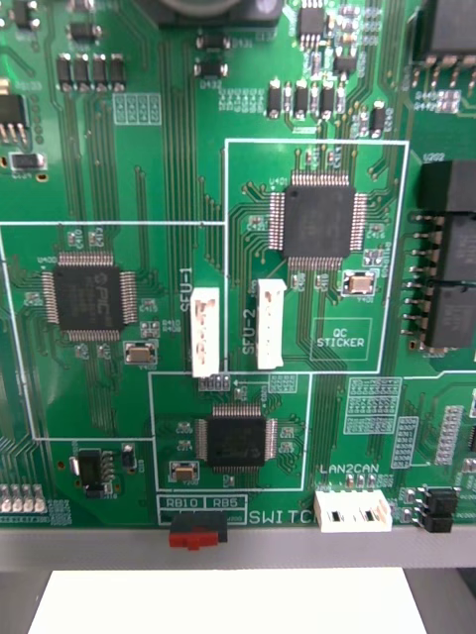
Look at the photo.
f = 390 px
I'd like the distance from the camera to point column 265, row 494. Report lengths in centimeters. No need to be exact. Answer in a sentence.
That's 7 cm.
What's the distance to point column 298, row 290 from the camera position in centimeters? No need to be exact. Tell me briefly.
Roughly 6 cm.
What is the depth value of point column 399, row 611 in centimeters? No need to be exact. Tell me briefly.
About 25 cm.
What depth does the camera see point column 131, row 465 at in centimeters? No need to be exact. Answer in a sentence.
I'd estimate 7 cm.
what is distance of point column 406, row 411 to the camera
Report lengths in centimeters. No need to be exact. Tell me briefly.
Maybe 7 cm.
how far away is point column 208, row 392 from the camera in this shot
Report lengths in centimeters. No need to be exact. Answer in a sentence.
The depth is 6 cm.
Where along the depth axis is point column 301, row 335, counting from the camera in centimeters? No need to be exact. Answer in a sentence.
Point column 301, row 335 sits about 6 cm away.
